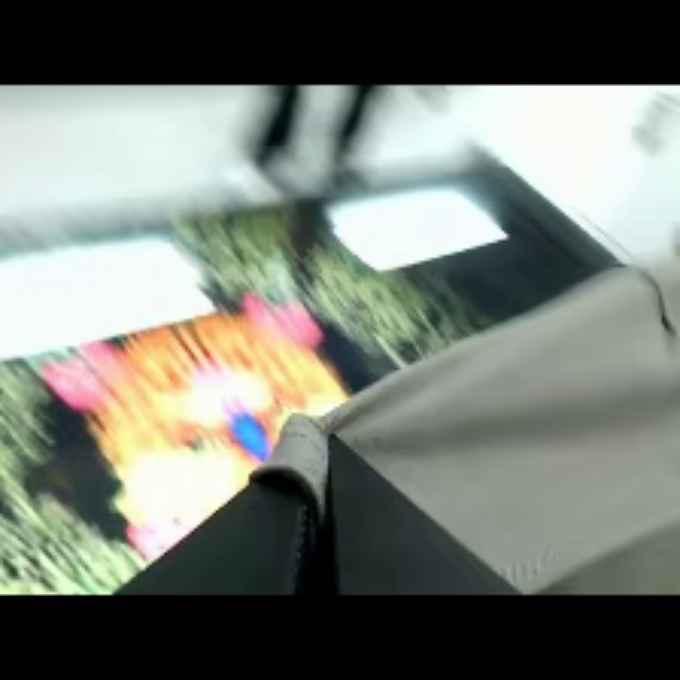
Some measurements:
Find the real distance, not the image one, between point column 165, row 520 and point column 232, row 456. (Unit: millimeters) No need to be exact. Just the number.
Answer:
106
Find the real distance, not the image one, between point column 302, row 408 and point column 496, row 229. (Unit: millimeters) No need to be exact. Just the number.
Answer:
546
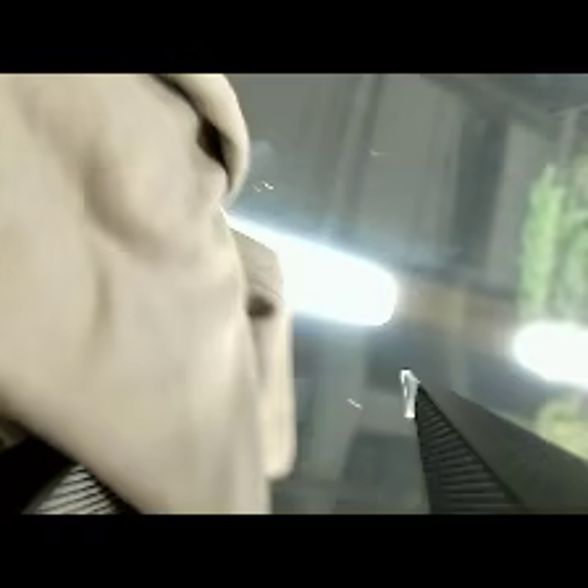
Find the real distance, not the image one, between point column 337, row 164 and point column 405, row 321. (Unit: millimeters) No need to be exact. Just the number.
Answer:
74
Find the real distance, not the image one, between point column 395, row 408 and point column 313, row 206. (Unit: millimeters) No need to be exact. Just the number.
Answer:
94
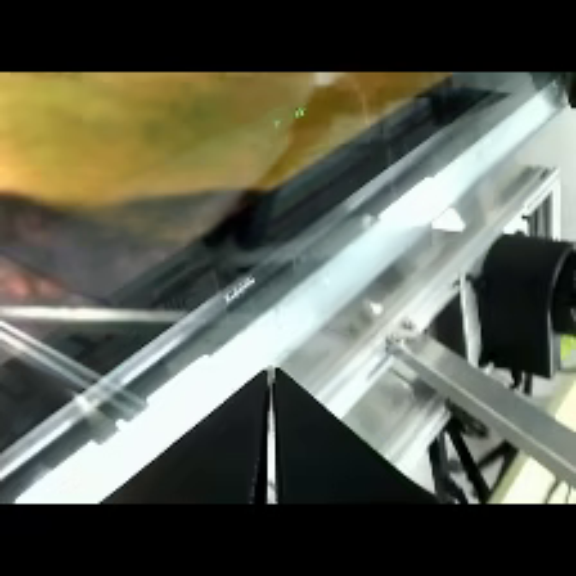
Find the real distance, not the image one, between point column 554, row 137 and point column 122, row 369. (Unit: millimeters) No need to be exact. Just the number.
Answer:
613
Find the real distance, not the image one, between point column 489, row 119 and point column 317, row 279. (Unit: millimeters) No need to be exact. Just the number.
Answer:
297
